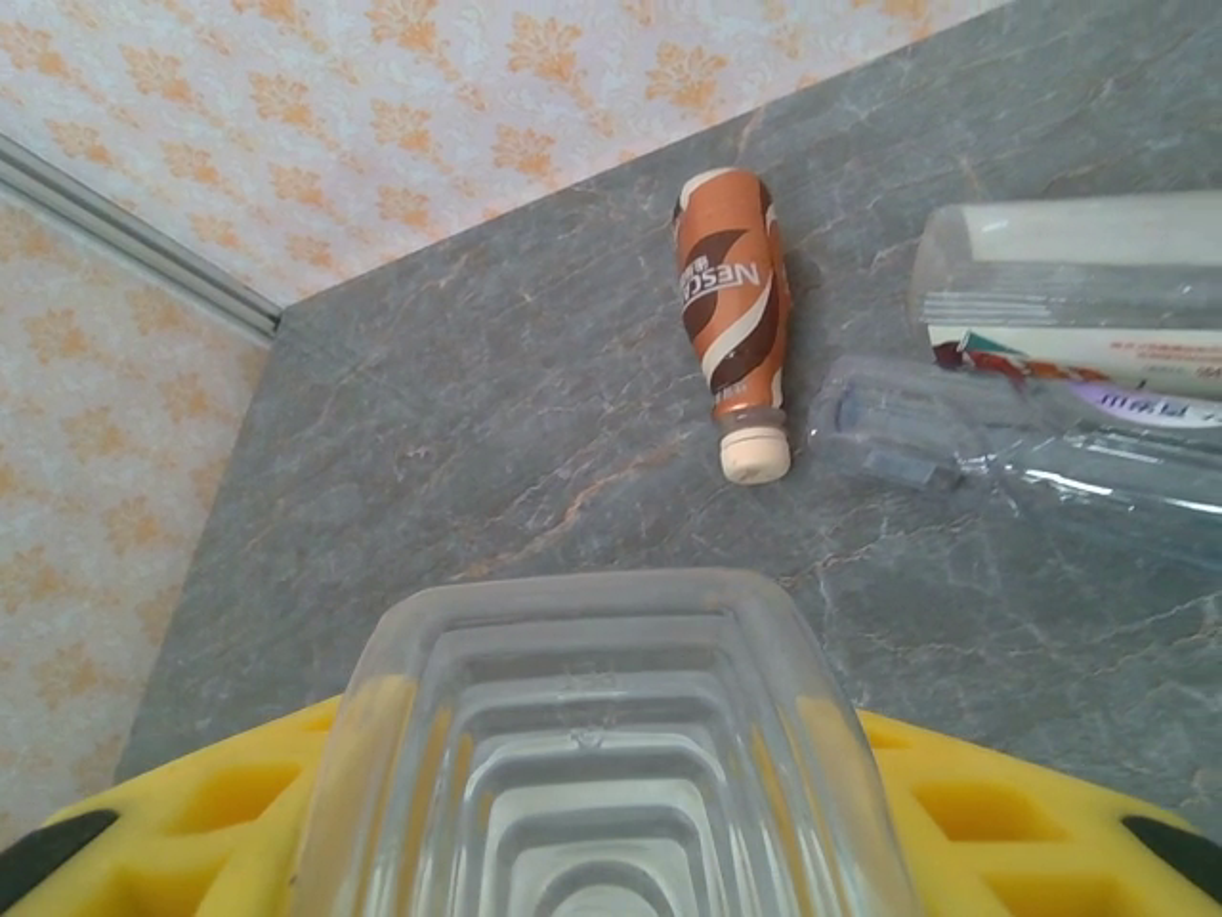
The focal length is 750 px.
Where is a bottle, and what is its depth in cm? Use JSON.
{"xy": [1104, 459], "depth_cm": 24.8}
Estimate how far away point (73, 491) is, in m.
0.68
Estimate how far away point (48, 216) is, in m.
0.69
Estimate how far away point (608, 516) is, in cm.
42.2
